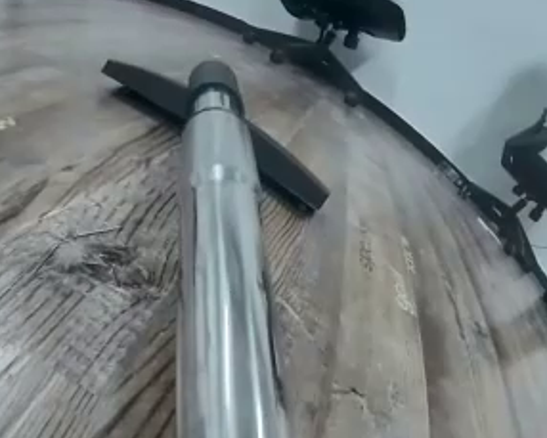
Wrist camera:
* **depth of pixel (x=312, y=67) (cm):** 168.0
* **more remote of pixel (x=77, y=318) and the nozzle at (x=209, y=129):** nozzle at (x=209, y=129)
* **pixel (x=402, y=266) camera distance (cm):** 33.3
